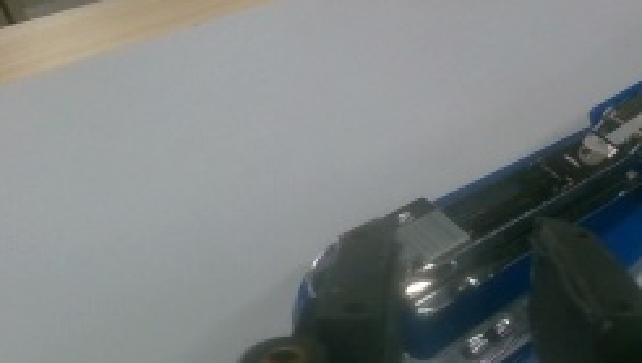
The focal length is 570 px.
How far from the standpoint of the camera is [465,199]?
139mm

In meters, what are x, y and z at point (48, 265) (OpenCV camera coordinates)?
(-0.079, 0.025, 0.177)

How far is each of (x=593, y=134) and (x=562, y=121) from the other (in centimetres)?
5.9

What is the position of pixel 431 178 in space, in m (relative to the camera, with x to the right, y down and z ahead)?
(0.039, -0.001, 0.194)

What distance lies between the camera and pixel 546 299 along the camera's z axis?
0.281ft

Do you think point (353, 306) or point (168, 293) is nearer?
point (353, 306)

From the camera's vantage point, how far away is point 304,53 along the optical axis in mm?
262

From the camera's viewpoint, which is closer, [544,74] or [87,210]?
[87,210]

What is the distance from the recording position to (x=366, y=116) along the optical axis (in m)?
0.224

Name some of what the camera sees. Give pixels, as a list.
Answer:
- stapler (562, 210)

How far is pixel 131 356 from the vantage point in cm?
15.1

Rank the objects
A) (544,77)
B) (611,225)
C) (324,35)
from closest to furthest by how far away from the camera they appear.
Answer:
1. (611,225)
2. (544,77)
3. (324,35)

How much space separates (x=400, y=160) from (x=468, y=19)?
0.116 meters

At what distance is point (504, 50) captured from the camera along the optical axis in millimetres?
257

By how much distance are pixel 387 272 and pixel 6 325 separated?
4.76 inches

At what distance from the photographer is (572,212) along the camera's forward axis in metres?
0.146

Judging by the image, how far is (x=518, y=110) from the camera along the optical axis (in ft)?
0.726

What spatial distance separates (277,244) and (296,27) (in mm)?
139
